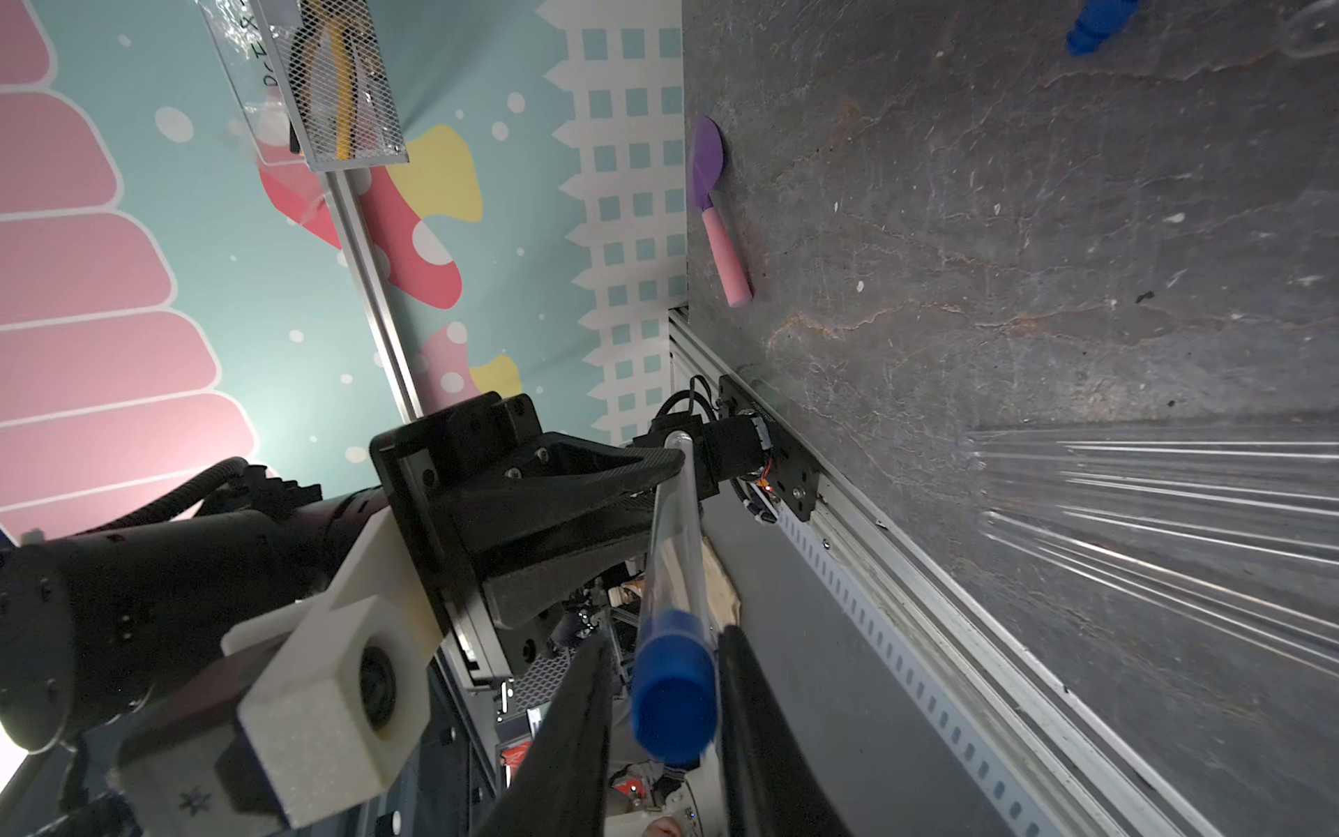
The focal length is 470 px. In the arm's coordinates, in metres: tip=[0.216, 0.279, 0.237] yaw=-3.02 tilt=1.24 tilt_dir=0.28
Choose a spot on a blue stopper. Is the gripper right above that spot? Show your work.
Blue stopper: at (671, 669)
Going straight down, the gripper lands at: (1320, 432)
Offset right in the picture ≈ 0.009 m, after correcting for the viewing angle (in raw pixels, the point is left of the landing spot)
Offset up in the picture ≈ 0.020 m, after correcting for the viewing angle (in raw pixels, the point is below the landing spot)
Picture right, in the arm's axes = (cos(yaw), sin(yaw)) = (cos(-3.02), sin(-3.02)) = (-0.993, -0.121)
Picture up, in the arm's axes = (-sin(yaw), cos(yaw)) = (0.121, -0.993)
Move = offset right × picture right + offset up × picture up = 0.009 × (-0.993, -0.121) + 0.020 × (0.121, -0.993) = (-0.007, -0.021) m
Target = tip + move = (0.216, 0.279) + (-0.007, -0.021) = (0.209, 0.258) m
Distance to move = √((-0.007)² + (-0.021)²) = 0.022 m
Lined up (within 0.02 m)? 0.022 ≥ 0.02, so no
